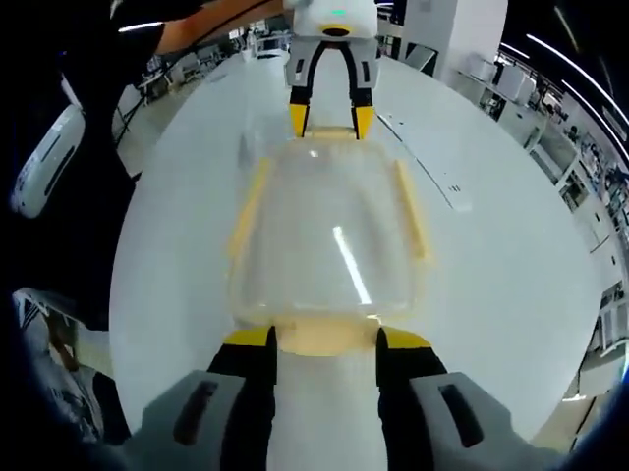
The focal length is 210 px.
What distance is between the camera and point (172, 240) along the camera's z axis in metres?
0.238

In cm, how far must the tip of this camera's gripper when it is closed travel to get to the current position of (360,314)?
6.9

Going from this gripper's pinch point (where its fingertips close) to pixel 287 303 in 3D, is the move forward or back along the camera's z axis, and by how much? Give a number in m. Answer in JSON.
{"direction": "forward", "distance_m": 0.064}

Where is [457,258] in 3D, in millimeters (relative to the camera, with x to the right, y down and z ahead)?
(171, 25, 233)

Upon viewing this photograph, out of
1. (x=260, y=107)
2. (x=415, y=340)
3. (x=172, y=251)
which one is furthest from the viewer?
(x=260, y=107)

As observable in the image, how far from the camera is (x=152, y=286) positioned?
20.4 centimetres

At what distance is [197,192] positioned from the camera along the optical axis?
0.283m

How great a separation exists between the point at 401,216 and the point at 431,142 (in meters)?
0.238

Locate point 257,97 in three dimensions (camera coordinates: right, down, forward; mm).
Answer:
(-198, -410, 472)

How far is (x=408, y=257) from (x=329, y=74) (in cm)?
74.6

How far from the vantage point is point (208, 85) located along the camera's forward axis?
63.1cm

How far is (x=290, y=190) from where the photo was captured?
0.802 feet

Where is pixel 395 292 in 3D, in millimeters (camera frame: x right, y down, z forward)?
(75, 58, 211)

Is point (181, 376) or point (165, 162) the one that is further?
point (165, 162)

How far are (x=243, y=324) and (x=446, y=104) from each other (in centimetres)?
82.4

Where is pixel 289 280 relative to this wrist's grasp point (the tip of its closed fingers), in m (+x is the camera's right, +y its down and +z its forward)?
(-0.048, -0.015, 0.073)

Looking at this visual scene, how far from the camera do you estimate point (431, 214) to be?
0.267 meters

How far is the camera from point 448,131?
40.2 centimetres

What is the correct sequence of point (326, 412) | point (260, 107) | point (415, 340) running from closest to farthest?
point (415, 340), point (326, 412), point (260, 107)

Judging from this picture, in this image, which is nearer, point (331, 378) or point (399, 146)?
point (331, 378)

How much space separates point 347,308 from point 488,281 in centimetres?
20.3

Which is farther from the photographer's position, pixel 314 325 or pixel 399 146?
pixel 399 146

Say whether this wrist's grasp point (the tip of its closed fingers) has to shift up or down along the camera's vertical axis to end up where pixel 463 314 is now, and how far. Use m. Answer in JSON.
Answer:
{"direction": "down", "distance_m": 0.034}

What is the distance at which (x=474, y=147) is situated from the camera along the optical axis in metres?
0.378

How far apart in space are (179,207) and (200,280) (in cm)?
14.2

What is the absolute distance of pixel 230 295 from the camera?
0.207 meters

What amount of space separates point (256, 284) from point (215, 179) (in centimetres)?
20.7
